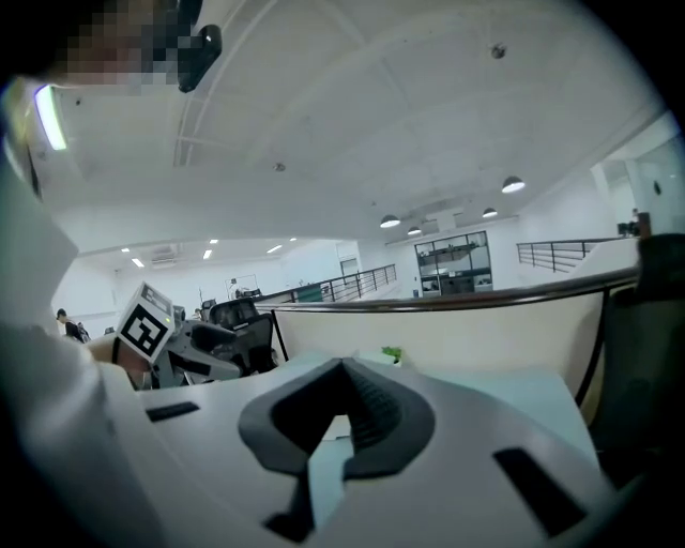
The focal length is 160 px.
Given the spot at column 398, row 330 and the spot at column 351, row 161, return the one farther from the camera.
That's the spot at column 351, row 161.

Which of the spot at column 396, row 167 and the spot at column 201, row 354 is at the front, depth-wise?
That would be the spot at column 201, row 354.

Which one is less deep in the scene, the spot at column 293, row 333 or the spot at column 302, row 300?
The nearer one is the spot at column 293, row 333.

